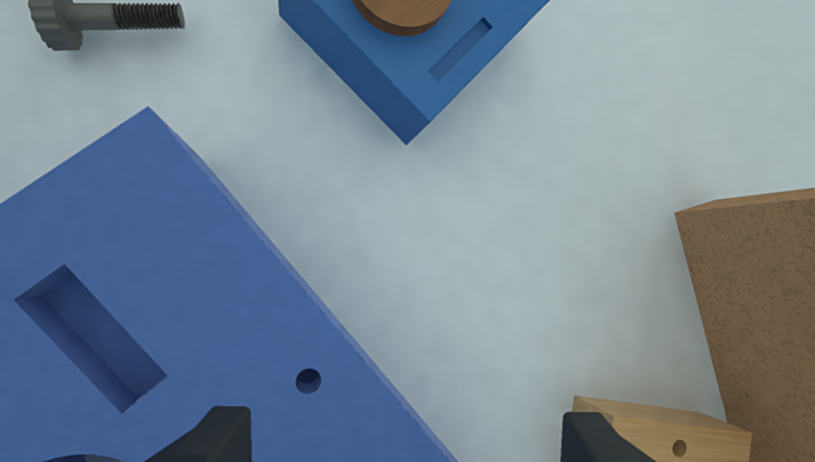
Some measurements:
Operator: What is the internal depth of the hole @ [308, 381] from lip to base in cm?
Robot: 1.1 centimeters
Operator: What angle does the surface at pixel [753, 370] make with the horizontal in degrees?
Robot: 90°
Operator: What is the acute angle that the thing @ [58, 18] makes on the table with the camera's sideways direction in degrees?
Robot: 7°
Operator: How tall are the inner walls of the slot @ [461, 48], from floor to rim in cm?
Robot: 0.3 centimeters
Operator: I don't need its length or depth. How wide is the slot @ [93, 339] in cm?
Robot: 1.4 centimeters
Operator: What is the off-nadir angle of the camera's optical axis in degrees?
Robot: 14°
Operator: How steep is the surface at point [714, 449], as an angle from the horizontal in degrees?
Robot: 0°
